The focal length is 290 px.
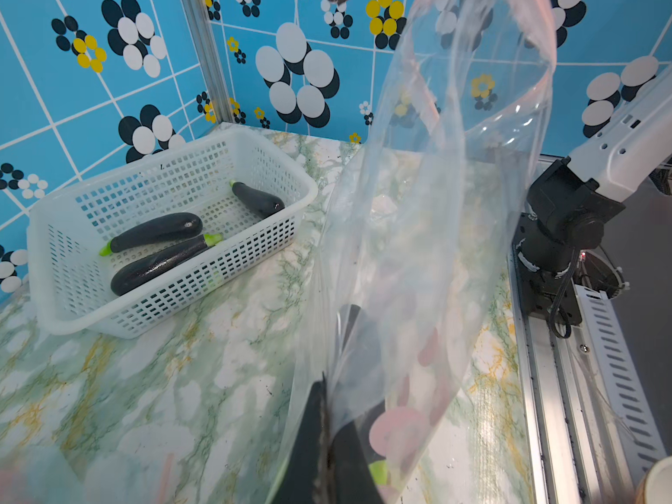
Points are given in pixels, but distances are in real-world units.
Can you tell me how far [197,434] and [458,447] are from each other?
27.9cm

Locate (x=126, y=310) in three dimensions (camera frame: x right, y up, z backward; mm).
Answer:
(-241, -62, -326)

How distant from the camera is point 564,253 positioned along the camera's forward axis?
1.339ft

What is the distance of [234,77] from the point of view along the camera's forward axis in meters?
0.760

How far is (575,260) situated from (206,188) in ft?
1.969

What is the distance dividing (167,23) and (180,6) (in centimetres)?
5.8

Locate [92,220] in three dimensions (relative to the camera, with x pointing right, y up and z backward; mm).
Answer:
(-399, 49, -452)

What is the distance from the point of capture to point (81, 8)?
44.3 centimetres

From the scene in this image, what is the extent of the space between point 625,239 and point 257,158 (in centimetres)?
64.5

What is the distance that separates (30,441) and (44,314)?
139 mm

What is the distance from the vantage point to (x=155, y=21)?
1.872 feet

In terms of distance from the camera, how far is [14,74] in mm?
387

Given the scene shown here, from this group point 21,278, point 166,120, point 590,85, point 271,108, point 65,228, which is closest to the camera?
point 65,228

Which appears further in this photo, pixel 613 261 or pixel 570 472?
pixel 613 261

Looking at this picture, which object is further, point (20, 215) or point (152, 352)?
point (20, 215)

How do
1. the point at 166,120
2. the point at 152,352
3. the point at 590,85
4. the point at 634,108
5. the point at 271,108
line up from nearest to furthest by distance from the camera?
the point at 634,108 < the point at 152,352 < the point at 590,85 < the point at 166,120 < the point at 271,108

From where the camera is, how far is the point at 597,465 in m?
0.315

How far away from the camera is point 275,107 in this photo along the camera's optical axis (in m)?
0.788

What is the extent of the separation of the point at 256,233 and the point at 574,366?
421 millimetres

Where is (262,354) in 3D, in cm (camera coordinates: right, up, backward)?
(-9.5, -12.3, -37.9)

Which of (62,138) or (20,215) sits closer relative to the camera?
(20,215)

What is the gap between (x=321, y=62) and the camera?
67.6 cm

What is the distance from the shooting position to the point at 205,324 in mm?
403
